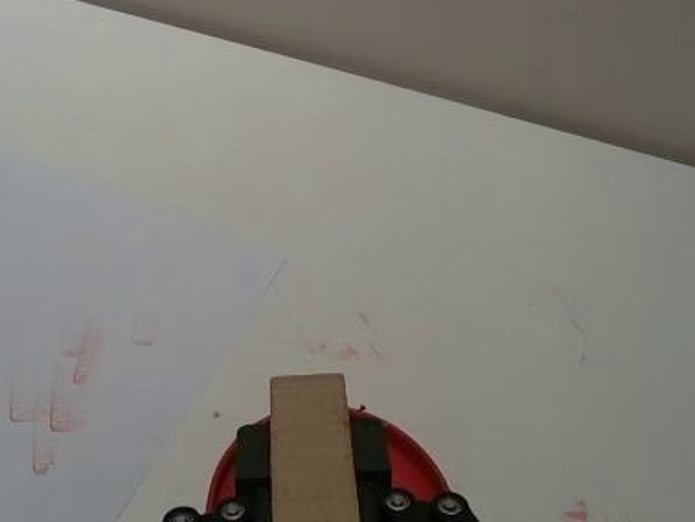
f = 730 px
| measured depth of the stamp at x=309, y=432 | 152 mm |
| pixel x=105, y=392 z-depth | 204 mm |
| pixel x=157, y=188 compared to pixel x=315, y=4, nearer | pixel x=157, y=188 |
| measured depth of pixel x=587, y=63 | 365 mm |
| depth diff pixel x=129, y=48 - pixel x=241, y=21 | -56 mm |
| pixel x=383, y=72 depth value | 384 mm |
